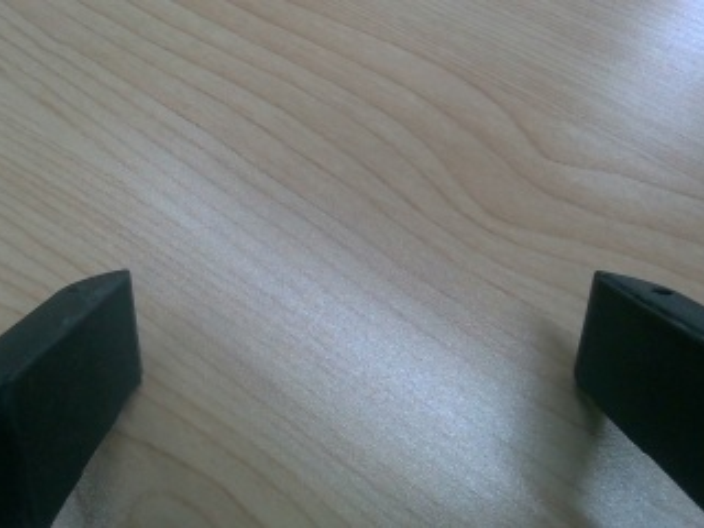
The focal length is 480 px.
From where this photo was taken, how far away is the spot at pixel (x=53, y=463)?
Looks like 0.059 metres.
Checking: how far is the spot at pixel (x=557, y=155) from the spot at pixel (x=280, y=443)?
~0.101 metres
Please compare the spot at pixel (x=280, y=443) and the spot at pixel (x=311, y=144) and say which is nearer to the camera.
The spot at pixel (x=280, y=443) is closer to the camera.
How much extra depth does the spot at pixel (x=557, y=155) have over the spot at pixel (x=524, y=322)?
Roughly 0.022 metres farther from the camera.
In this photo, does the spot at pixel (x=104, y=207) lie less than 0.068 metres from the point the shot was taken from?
No
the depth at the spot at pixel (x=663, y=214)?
That's 0.124 metres.
